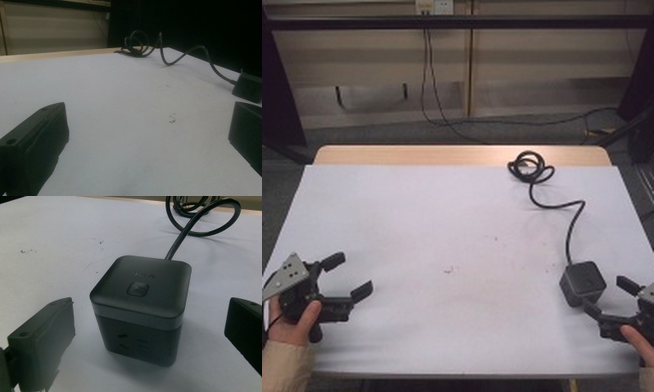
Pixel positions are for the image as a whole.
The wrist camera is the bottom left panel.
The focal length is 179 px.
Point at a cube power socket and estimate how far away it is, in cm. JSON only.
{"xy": [142, 308], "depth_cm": 10.3}
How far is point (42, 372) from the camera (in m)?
0.07
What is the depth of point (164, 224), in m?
0.34
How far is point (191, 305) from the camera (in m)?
0.18
